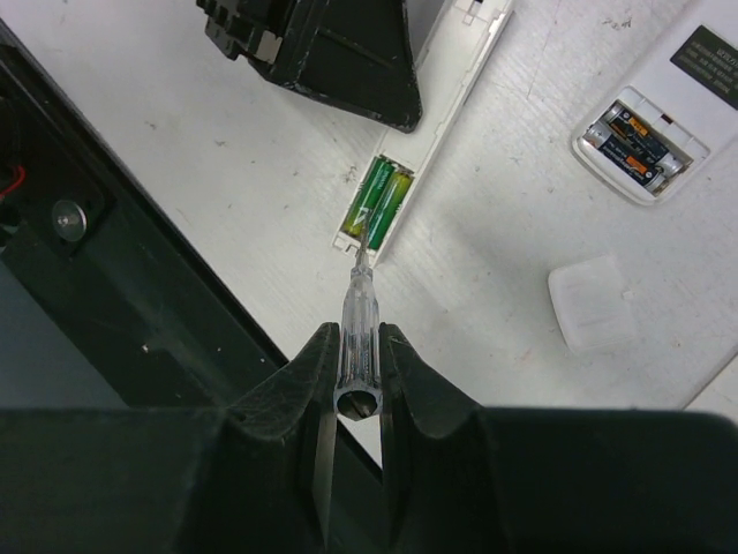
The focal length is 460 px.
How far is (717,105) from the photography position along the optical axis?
19.5cm

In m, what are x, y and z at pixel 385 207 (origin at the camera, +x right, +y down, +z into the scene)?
(0.010, -0.036, 0.242)

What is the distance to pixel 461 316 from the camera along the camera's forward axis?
0.268 metres

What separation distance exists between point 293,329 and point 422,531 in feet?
0.817

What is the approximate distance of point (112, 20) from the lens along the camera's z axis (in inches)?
11.27

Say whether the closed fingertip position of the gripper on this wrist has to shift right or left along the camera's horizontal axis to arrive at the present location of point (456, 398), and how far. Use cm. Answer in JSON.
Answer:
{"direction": "right", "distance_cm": 1.9}

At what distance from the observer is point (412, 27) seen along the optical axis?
23.7 cm

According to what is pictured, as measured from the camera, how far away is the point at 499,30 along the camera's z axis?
21.6 cm

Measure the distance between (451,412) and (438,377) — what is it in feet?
0.066

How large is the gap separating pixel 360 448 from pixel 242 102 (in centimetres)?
23.8

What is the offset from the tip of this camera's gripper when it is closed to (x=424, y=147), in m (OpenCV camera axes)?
(0.032, -0.083, 0.080)

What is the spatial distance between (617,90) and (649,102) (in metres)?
0.015

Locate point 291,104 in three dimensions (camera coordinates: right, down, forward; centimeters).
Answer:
(-4.4, -10.1, 26.7)

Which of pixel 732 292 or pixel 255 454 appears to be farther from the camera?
pixel 732 292

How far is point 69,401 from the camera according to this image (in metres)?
0.378

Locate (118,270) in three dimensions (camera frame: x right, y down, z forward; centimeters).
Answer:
(-18.2, -0.4, 33.1)

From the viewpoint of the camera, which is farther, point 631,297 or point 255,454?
point 631,297

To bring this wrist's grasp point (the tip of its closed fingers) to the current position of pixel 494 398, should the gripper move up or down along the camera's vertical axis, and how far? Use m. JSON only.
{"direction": "down", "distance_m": 0.056}

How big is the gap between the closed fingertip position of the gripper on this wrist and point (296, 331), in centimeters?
16.0

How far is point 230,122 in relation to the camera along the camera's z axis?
280mm

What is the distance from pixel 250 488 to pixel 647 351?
0.258 meters

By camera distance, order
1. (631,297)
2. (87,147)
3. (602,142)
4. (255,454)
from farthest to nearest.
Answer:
(87,147)
(631,297)
(602,142)
(255,454)

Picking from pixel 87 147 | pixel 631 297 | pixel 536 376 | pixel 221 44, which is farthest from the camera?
pixel 87 147

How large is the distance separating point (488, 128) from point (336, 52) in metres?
0.098

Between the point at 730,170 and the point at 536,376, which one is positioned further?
the point at 536,376

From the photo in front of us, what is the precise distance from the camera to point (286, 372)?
0.099 metres

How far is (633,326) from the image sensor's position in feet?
0.792
